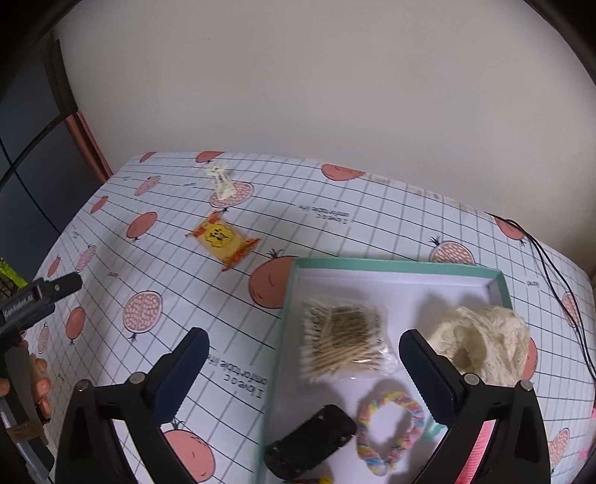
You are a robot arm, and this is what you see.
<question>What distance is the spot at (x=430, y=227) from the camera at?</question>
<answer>0.262m.</answer>
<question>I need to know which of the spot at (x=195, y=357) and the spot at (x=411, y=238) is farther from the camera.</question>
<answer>The spot at (x=411, y=238).</answer>
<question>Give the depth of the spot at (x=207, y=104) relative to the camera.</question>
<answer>0.403m.</answer>
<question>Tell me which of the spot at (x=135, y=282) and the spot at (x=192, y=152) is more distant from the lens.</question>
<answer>The spot at (x=192, y=152).</answer>
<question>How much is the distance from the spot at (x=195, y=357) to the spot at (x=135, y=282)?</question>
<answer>0.260m.</answer>
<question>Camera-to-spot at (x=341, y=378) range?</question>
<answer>0.164m.</answer>
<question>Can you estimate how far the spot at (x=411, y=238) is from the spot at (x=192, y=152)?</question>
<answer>0.498m.</answer>
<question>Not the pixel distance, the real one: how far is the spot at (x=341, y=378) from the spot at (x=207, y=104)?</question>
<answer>0.575m.</answer>
